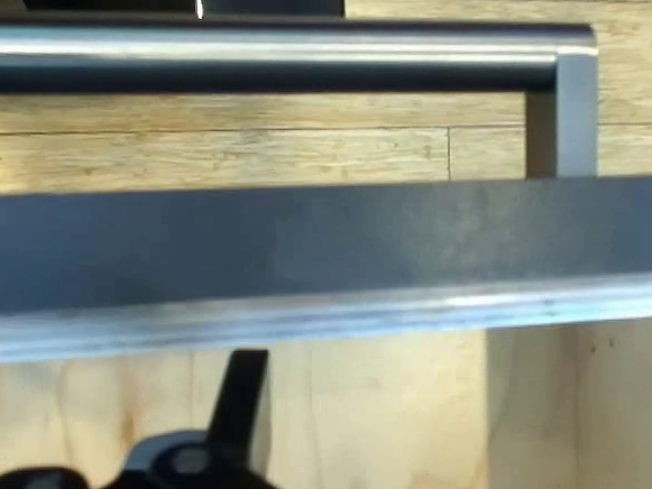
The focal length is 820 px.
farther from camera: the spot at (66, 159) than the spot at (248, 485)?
yes
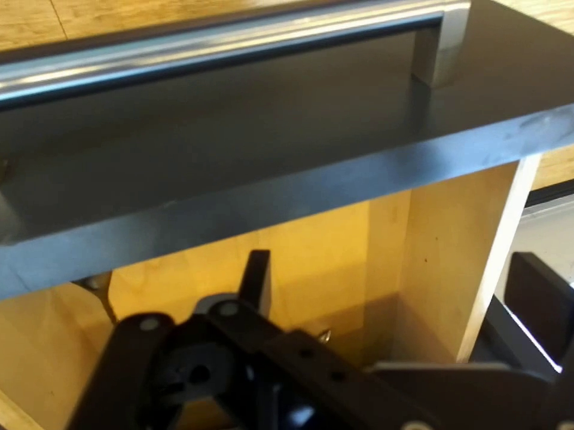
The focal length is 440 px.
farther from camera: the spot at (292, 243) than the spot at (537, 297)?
yes
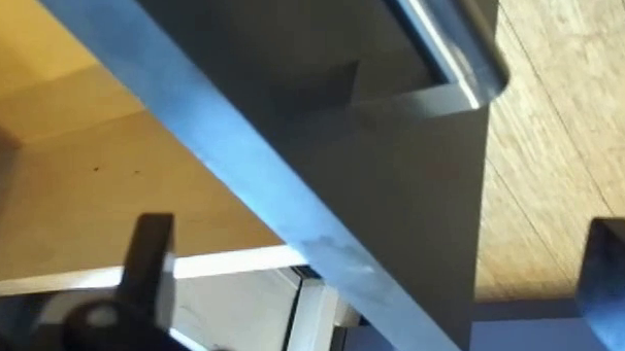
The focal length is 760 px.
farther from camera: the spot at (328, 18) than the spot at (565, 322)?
no
